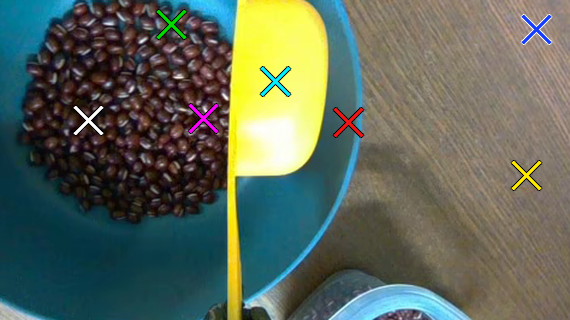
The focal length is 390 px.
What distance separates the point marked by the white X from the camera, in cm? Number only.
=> 18.1
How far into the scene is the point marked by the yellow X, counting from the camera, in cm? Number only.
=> 30.9
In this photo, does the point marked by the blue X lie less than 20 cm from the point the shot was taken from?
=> Nope.
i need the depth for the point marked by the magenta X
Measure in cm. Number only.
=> 19.6
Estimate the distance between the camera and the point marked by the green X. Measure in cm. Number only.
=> 18.8
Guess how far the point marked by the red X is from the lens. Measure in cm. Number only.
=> 15.6
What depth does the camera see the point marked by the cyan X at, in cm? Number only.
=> 12.3
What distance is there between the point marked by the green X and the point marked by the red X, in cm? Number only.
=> 10.0
